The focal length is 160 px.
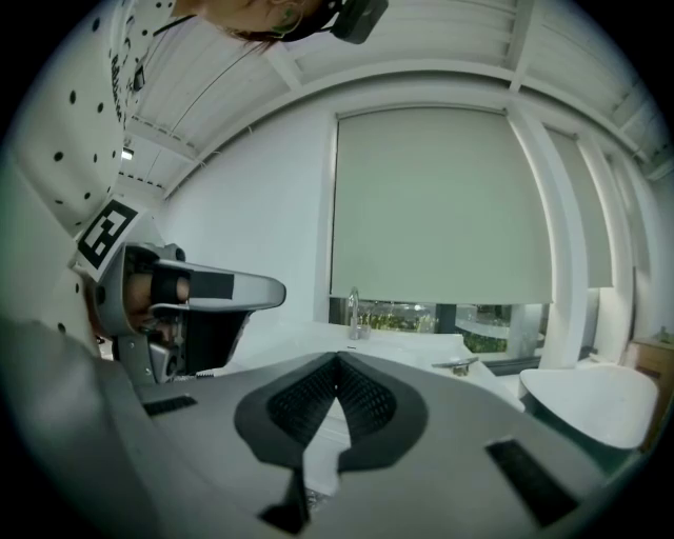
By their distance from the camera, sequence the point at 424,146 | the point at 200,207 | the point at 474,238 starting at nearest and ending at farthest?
the point at 474,238
the point at 424,146
the point at 200,207

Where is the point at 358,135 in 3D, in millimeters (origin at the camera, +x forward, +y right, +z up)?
(1015, 163, 1101)

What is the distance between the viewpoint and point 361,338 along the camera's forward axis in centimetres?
71.9

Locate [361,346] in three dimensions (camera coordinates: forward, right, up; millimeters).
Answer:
(668, 106, -323)

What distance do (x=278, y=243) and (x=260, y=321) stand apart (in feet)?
1.734

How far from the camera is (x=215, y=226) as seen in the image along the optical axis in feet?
4.061

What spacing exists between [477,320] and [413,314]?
2.154 ft

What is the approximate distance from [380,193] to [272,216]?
73.6cm

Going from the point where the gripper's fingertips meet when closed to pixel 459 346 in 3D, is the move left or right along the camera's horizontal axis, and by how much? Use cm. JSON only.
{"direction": "right", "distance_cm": 53.9}

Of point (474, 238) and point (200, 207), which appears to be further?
point (200, 207)

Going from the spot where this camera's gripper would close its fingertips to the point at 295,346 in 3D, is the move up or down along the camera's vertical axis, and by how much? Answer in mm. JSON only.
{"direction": "down", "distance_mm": 275}

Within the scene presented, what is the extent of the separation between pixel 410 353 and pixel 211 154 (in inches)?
112.66

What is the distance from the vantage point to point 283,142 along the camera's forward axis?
103.2cm

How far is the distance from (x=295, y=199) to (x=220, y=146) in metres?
1.696

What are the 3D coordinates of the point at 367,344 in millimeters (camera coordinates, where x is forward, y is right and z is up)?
(678, 131, -319)

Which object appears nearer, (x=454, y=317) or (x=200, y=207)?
(x=454, y=317)

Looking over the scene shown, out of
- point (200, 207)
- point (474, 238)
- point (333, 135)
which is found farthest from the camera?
point (200, 207)

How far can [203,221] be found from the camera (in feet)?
4.386

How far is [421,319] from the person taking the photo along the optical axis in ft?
3.677

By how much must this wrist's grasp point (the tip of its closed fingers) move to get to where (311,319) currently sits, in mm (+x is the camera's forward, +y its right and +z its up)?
(756, -143, -200)

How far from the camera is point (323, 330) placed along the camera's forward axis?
0.813 m

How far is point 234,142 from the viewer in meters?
1.314

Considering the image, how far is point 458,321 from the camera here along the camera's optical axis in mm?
1181

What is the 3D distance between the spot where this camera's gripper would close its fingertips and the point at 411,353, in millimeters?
640

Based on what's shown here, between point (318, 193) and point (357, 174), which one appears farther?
point (357, 174)

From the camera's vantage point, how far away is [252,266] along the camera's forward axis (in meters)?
1.027

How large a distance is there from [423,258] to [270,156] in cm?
138.3
